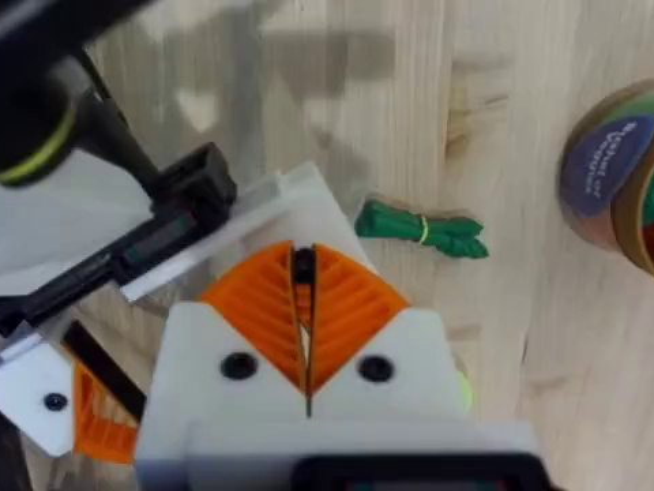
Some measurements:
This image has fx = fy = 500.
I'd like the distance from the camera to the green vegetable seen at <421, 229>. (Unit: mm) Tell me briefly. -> The depth of the green vegetable seen at <421, 229> is 381 mm.
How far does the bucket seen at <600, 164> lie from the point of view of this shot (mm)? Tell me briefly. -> The camera sees the bucket seen at <600, 164> at a depth of 354 mm.
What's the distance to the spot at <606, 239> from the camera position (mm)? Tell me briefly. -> The camera sees the spot at <606, 239> at a depth of 369 mm.
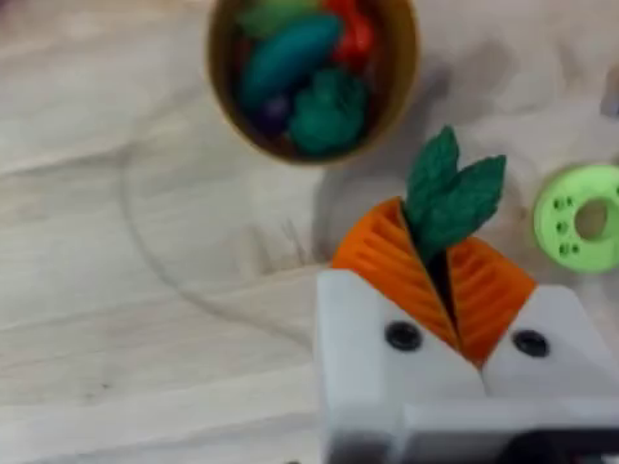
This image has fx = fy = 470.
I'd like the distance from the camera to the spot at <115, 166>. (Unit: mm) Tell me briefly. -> The depth of the spot at <115, 166> is 423 mm.
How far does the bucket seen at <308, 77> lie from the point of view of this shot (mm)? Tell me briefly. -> The camera sees the bucket seen at <308, 77> at a depth of 349 mm.
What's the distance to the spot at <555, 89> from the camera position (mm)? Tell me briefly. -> The camera sees the spot at <555, 89> at a depth of 407 mm.
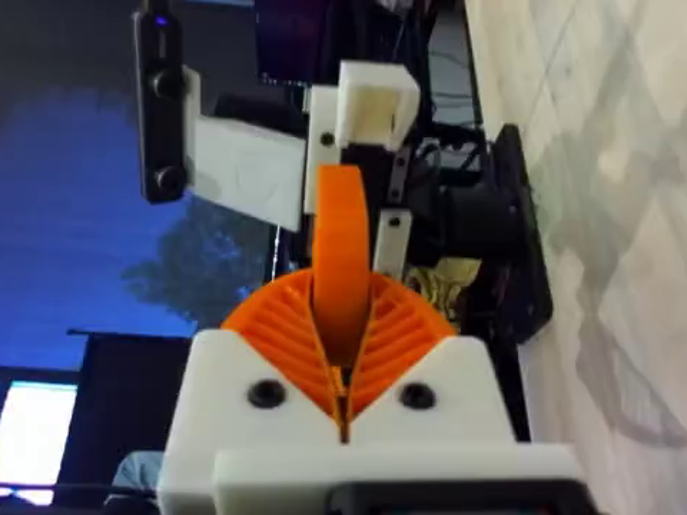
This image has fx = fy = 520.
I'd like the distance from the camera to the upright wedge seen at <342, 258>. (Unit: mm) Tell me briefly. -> The depth of the upright wedge seen at <342, 258> is 153 mm.
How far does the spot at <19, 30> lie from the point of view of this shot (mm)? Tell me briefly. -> The camera sees the spot at <19, 30> at a depth of 2713 mm.
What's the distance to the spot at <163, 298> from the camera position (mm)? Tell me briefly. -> The camera sees the spot at <163, 298> at a depth of 2398 mm.
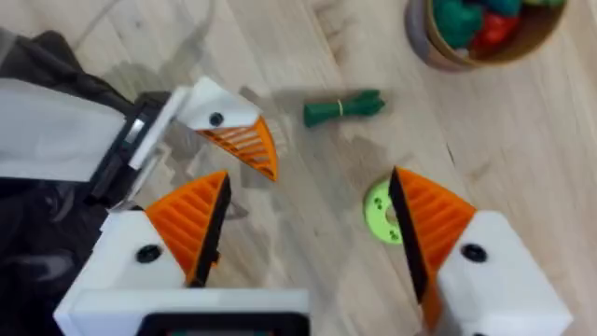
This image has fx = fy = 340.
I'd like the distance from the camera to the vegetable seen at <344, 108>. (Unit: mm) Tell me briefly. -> The depth of the vegetable seen at <344, 108> is 422 mm.
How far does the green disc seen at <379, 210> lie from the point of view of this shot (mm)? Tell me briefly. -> The camera sees the green disc seen at <379, 210> at a depth of 452 mm.
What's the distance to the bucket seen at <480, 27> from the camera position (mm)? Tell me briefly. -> The camera sees the bucket seen at <480, 27> at a depth of 372 mm.
